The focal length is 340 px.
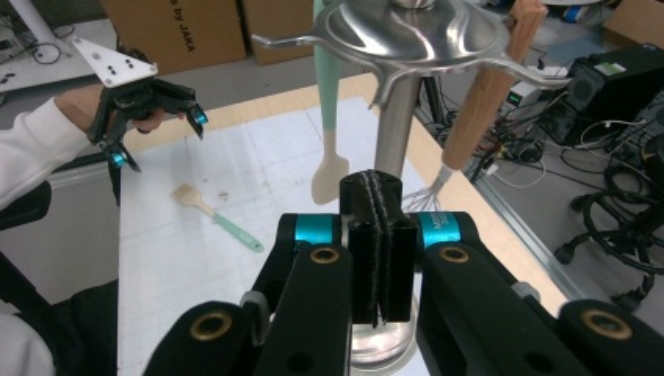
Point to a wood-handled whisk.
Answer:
(484, 101)

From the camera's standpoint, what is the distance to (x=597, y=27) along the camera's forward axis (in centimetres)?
224.2

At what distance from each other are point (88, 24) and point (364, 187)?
274.5 cm

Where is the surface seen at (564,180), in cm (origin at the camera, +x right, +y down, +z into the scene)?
(97.6, -2.7, 142.1)

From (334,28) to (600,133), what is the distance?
1.78 m

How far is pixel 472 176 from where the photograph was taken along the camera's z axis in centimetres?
143.0

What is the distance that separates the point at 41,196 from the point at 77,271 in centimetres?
77.6

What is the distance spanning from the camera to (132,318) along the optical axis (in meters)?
0.45

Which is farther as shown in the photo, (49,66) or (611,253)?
(49,66)

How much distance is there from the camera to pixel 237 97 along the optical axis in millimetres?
1787

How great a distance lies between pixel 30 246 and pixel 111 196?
305 mm

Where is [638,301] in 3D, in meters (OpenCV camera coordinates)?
(0.950, 0.355, 1.052)

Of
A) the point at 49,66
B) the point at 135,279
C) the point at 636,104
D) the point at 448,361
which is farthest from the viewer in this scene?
the point at 49,66

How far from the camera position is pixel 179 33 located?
1.79 meters

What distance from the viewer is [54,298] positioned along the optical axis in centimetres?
110.7

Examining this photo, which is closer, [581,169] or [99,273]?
[99,273]

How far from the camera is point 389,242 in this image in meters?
0.08

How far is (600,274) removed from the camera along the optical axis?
115.5cm
